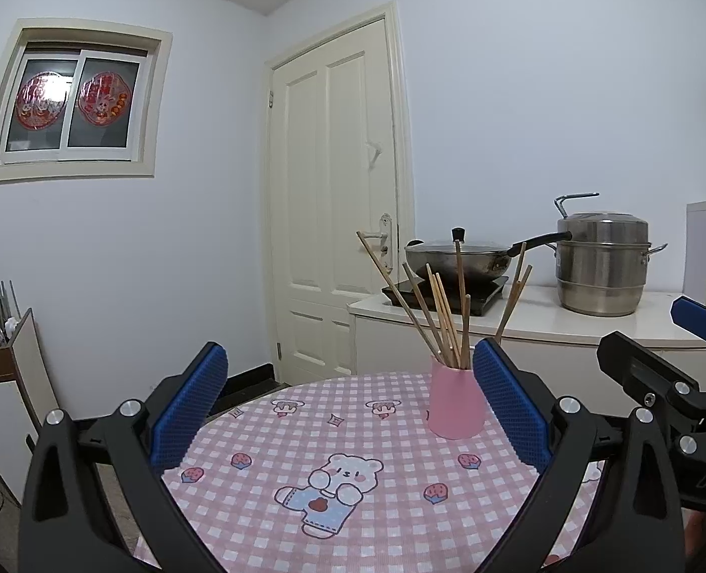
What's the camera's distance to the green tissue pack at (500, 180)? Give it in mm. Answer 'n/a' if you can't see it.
n/a
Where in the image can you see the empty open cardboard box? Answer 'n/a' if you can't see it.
n/a
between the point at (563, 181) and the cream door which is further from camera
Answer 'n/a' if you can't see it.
the cream door
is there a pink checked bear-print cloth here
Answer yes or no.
yes
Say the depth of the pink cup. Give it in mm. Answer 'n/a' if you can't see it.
351 mm
